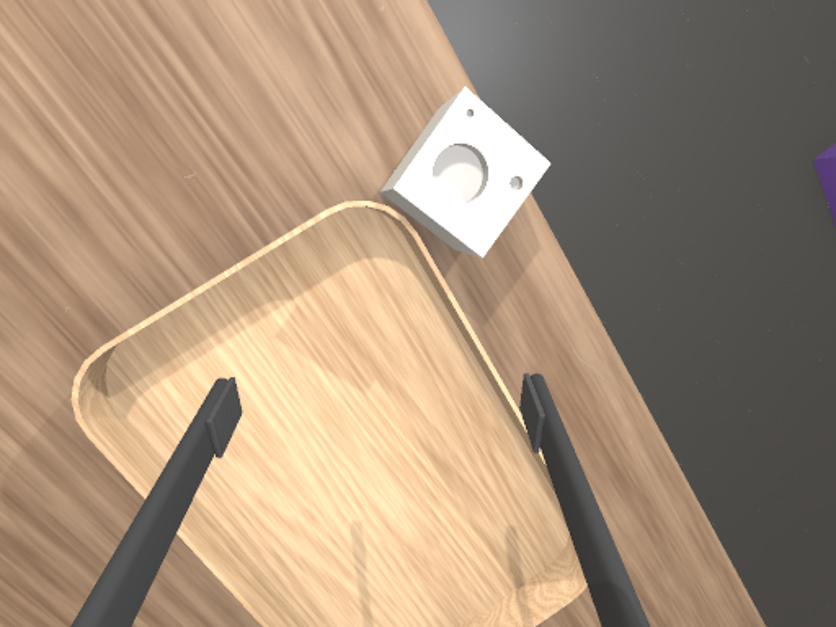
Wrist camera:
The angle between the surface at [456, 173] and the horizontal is 0 degrees.
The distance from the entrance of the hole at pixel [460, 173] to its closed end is 1.1 centimeters.
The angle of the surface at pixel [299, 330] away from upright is 90 degrees.
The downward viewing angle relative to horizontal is 73 degrees.
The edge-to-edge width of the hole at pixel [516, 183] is 0.8 centimeters.
